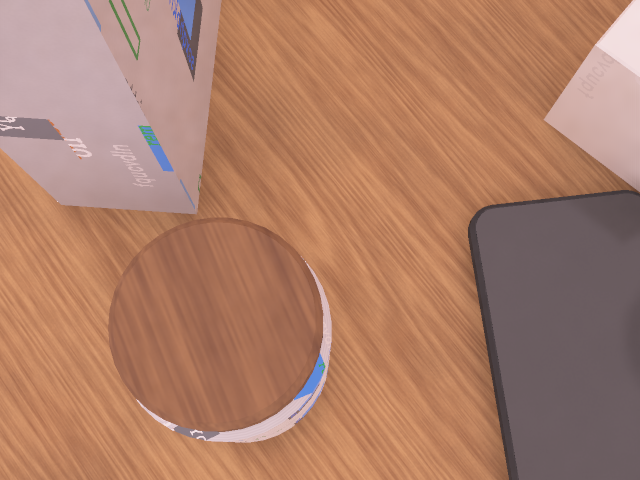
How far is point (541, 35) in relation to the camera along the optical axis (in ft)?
1.099

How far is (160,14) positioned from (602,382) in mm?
199

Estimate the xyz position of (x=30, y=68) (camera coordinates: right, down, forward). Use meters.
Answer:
(-0.071, -0.042, 0.197)

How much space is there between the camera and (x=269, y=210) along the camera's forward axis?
0.316 m

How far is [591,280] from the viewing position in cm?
30.1

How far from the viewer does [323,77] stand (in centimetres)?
33.0

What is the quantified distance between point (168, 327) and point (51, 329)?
114 mm

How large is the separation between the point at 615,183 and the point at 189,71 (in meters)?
0.172

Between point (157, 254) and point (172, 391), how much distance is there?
3.6cm

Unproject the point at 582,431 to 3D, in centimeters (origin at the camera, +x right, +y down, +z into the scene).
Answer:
(9.4, 6.9, 28.7)

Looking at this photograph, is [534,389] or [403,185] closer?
[534,389]

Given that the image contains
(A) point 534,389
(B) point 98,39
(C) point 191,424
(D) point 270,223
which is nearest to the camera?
(B) point 98,39

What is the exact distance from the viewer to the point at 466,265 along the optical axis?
31.0 cm

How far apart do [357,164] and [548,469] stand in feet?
0.442

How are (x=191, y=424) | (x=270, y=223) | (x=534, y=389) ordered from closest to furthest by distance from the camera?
1. (x=191, y=424)
2. (x=534, y=389)
3. (x=270, y=223)

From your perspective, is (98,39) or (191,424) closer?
(98,39)

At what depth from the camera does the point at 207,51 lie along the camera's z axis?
0.313 m

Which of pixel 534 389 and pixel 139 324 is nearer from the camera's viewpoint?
pixel 139 324

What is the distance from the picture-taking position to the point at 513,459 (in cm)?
28.5

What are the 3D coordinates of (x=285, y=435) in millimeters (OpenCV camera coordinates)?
(-13, 72, 294)

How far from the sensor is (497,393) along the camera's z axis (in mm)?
292

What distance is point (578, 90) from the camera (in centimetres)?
29.1

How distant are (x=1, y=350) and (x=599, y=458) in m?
0.223
